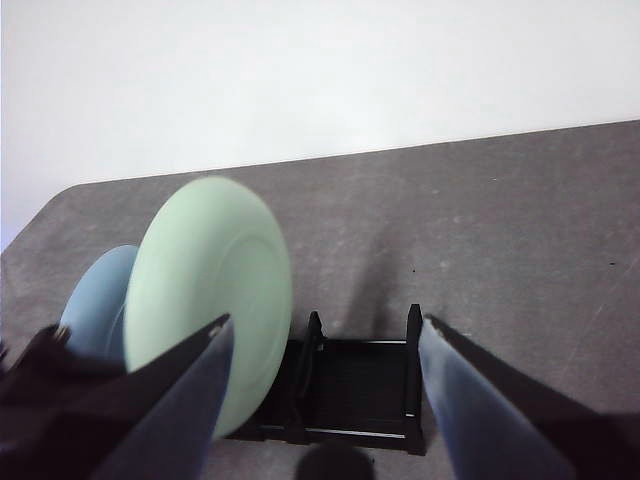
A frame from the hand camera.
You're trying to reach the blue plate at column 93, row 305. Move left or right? left
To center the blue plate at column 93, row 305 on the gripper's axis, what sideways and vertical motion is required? left by 0.214 m and down by 0.135 m
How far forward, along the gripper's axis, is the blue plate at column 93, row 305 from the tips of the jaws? approx. 0.260 m
